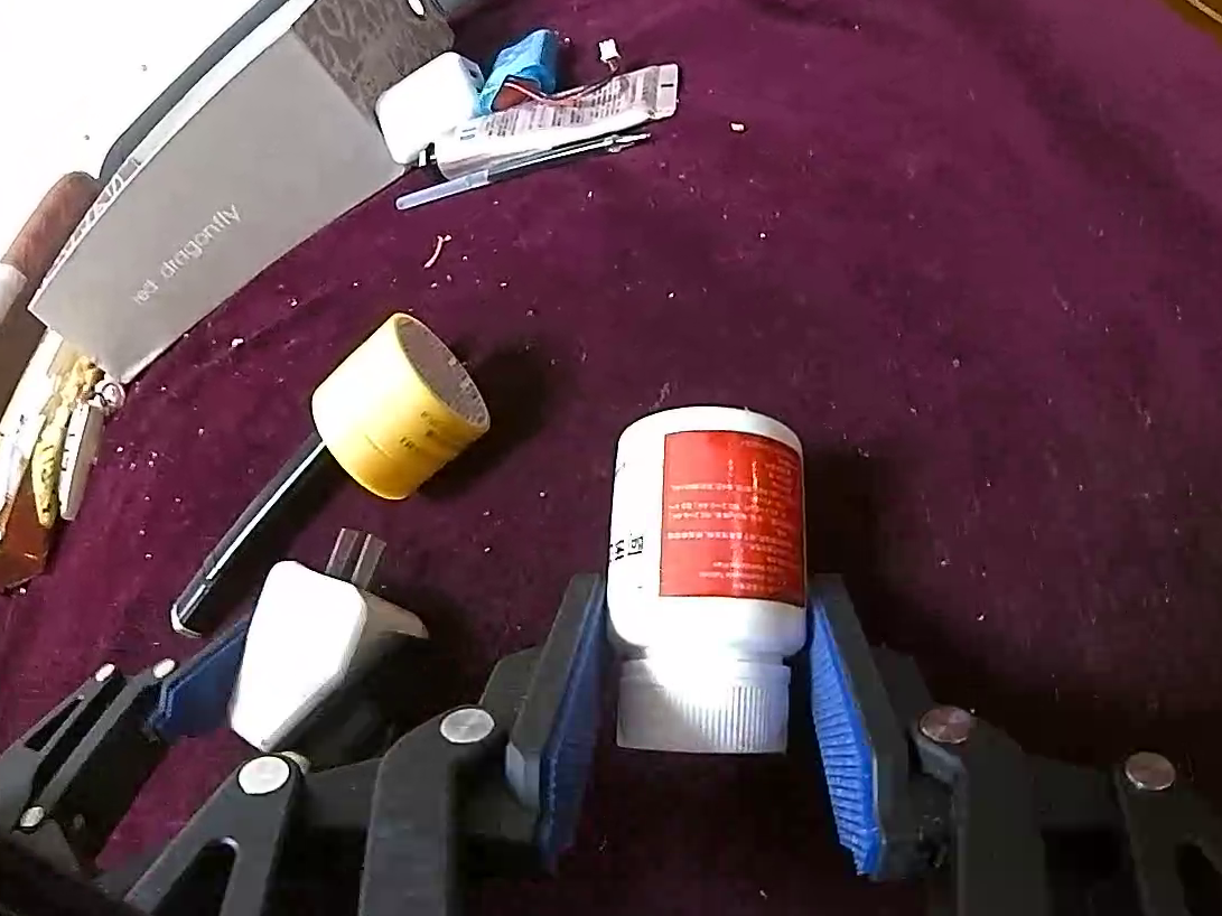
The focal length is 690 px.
Prompt: I'm about to grab the white pill bottle. How wide is it? Roughly is fine.
Response: Roughly 3 cm.

